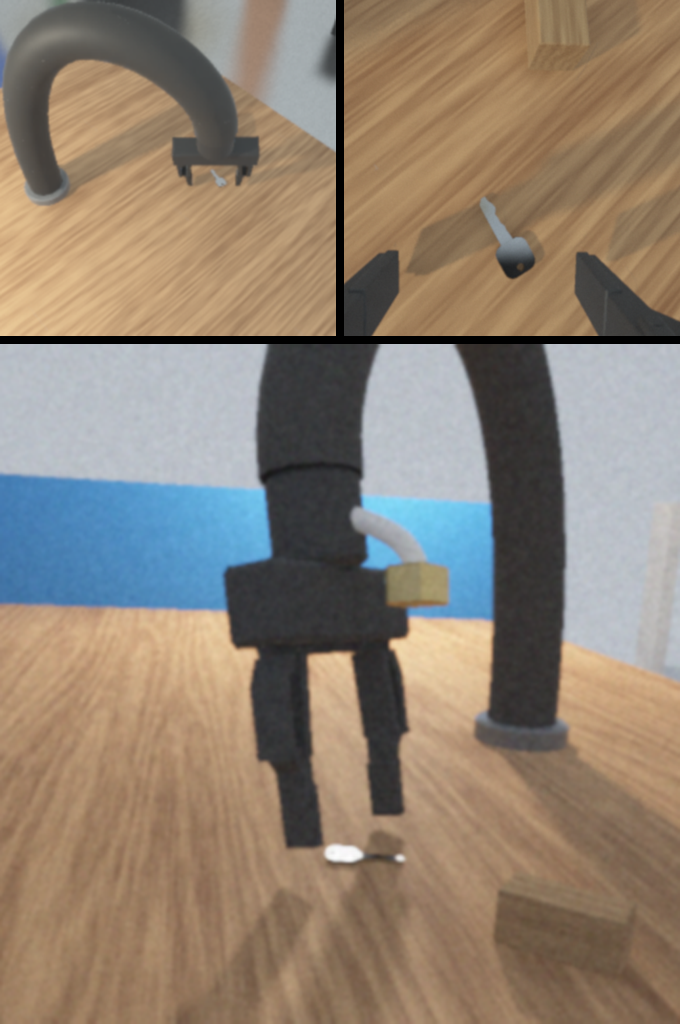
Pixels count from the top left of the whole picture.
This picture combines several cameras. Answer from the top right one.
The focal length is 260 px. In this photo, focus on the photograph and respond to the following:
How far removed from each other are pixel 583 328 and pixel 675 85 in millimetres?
164

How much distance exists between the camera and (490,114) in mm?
159

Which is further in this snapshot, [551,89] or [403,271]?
[551,89]

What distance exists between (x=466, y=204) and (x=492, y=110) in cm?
5.8

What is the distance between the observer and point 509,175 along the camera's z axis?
0.509 ft

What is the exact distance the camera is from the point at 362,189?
0.463 feet

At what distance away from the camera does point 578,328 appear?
0.148m

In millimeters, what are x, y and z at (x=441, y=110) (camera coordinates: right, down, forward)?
(-42, -34, 154)

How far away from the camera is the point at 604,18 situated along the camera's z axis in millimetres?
182

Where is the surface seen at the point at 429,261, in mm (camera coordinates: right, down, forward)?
(-45, 50, 141)

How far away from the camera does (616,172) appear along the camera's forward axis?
0.166 meters

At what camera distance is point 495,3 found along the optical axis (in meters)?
0.171

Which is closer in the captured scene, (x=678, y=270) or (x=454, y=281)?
(x=454, y=281)

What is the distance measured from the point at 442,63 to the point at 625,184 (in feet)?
0.441

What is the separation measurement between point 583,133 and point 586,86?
0.031 metres

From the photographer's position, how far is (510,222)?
151 mm

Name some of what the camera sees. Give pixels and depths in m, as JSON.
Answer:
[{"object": "key", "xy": [508, 246], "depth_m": 0.145}]
